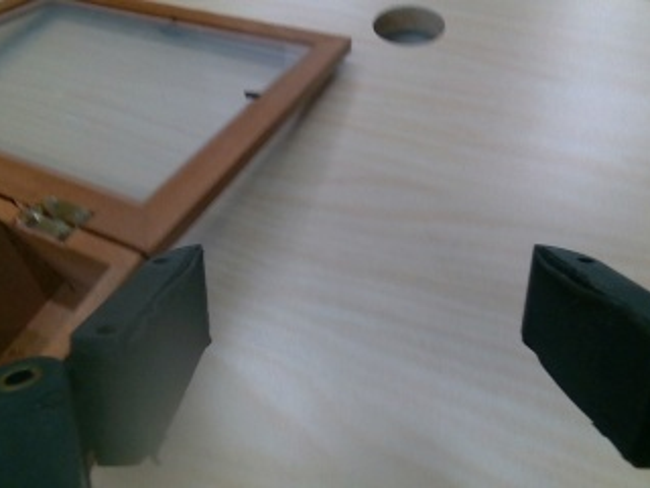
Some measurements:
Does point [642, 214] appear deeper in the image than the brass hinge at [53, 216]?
yes
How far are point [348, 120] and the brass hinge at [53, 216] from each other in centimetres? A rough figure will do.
roughly 16 cm
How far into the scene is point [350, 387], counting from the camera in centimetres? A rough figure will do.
roughly 17 cm
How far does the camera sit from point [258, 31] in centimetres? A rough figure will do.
roughly 29 cm
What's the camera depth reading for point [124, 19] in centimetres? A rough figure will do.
roughly 33 cm
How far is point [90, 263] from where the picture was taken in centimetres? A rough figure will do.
roughly 16 cm
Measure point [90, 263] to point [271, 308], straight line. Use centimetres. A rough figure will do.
roughly 7 cm
